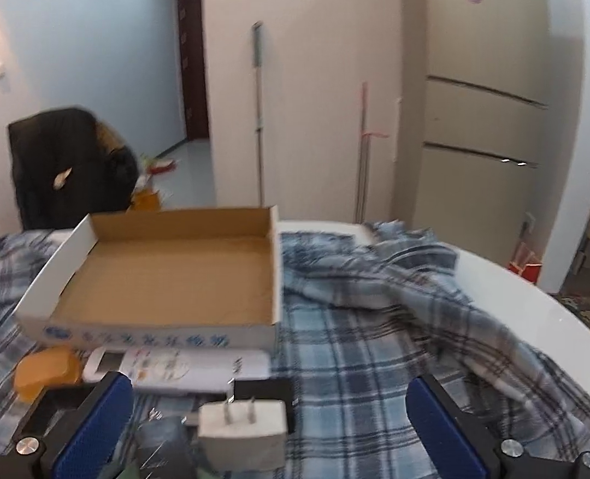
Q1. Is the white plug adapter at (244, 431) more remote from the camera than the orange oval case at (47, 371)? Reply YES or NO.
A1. NO

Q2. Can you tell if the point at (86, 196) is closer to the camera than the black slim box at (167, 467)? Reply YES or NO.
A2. NO

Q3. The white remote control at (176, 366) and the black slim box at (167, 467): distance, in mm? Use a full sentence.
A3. The distance separating the white remote control at (176, 366) and the black slim box at (167, 467) is roughly 84 millimeters.

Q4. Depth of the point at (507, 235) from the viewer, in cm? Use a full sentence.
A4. The camera sees the point at (507, 235) at a depth of 123.3 centimeters.

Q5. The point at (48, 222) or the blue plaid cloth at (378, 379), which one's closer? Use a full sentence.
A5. Of the blue plaid cloth at (378, 379) and the point at (48, 222), nearest the camera position is the blue plaid cloth at (378, 379).

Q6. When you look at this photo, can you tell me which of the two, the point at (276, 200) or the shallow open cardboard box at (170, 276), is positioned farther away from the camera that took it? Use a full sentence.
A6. Given the point at (276, 200) and the shallow open cardboard box at (170, 276), the farther one from the lens is the point at (276, 200).

